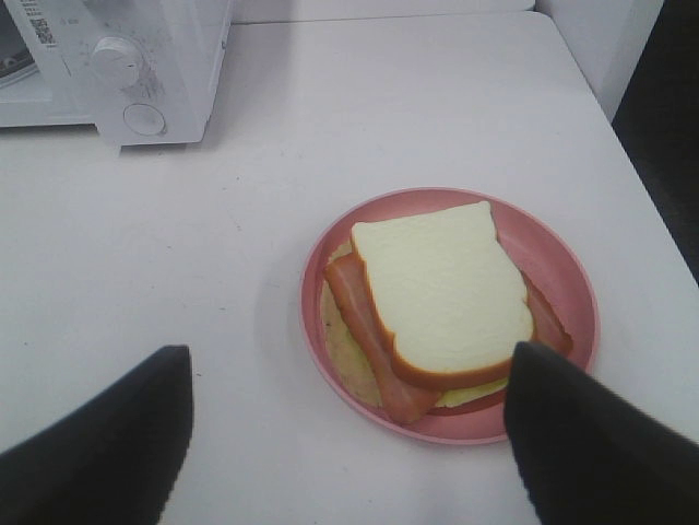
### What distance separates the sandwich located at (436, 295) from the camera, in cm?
roughly 36.0cm

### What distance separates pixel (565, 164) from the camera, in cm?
roughly 51.4cm

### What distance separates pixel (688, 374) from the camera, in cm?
roughly 37.7cm

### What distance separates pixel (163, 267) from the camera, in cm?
roughly 44.8cm

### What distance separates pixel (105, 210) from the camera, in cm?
roughly 49.2cm

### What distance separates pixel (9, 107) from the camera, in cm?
roughly 50.9cm

